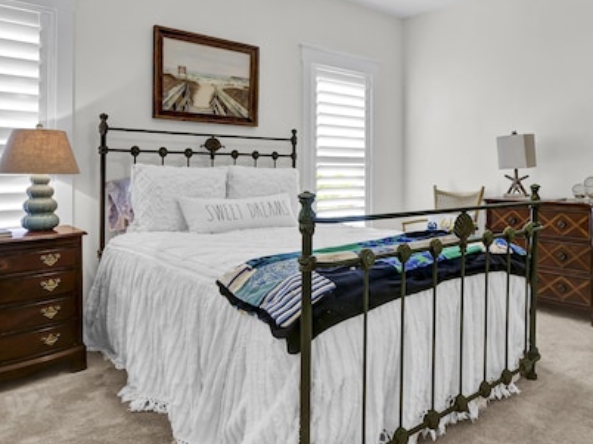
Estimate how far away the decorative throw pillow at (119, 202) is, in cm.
335.0
